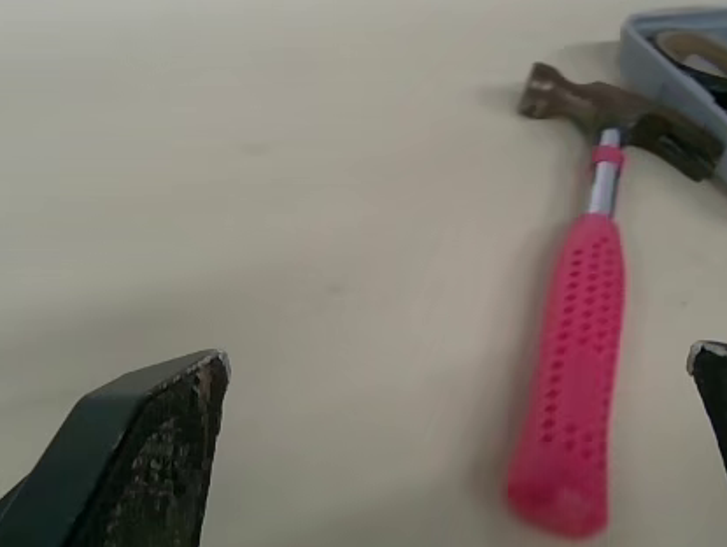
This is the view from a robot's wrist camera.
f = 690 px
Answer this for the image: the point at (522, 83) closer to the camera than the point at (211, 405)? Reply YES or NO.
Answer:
NO
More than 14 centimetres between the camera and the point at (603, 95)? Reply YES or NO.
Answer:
YES
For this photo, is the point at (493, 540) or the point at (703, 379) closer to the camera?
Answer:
The point at (703, 379)
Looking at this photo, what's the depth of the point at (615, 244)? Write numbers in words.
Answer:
Nineteen centimetres
